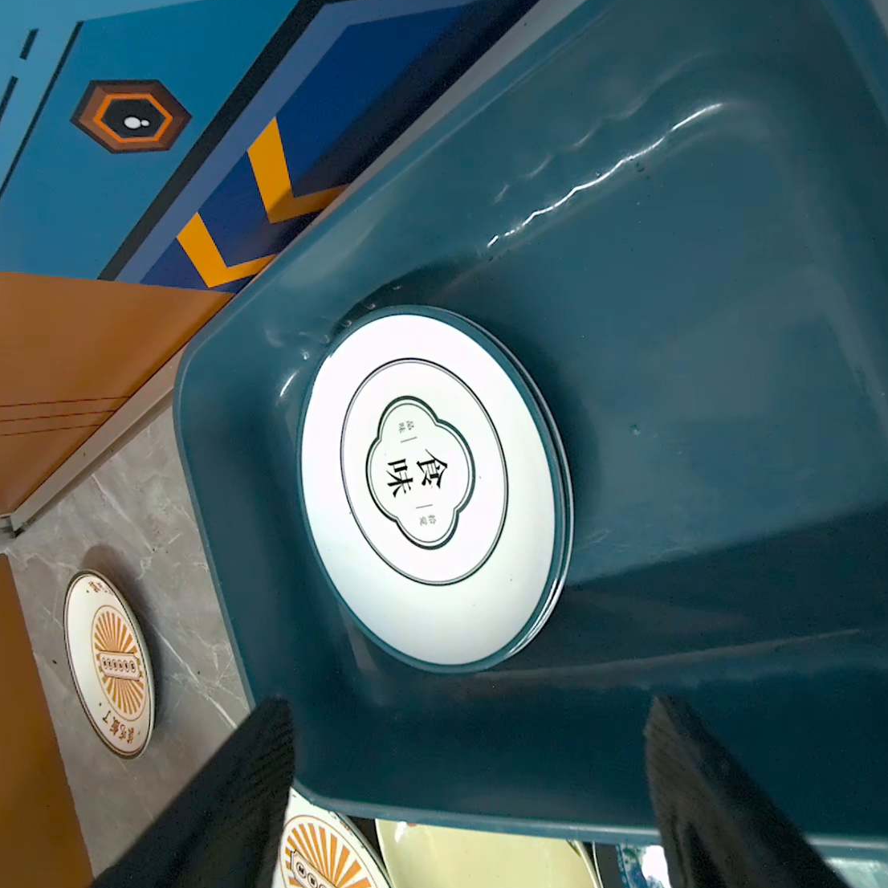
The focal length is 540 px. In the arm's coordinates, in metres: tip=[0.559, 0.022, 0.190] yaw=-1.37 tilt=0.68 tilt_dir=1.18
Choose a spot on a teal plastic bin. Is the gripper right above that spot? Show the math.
Teal plastic bin: at (687, 208)
Where the gripper would land: (680, 502)
Gap right in the picture ≈ 0.000 m
Gap up in the picture ≈ 0.114 m
Picture right, in the arm's axes = (cos(yaw), sin(yaw)) = (cos(-1.37), sin(-1.37)) = (0.199, -0.980)
Picture up, in the arm's axes = (-sin(yaw), cos(yaw)) = (0.980, 0.199)
Move = gap right × picture right + gap up × picture up = 0.000 × (0.199, -0.980) + 0.114 × (0.980, 0.199) = (0.112, 0.023) m
Goal = tip + move = (0.559, 0.022) + (0.112, 0.023) = (0.671, 0.045) m
Length of the move = √(0.112² + 0.023²) = 0.114 m
Lined up (within 0.02 m)? 0.114 ≥ 0.02, so no
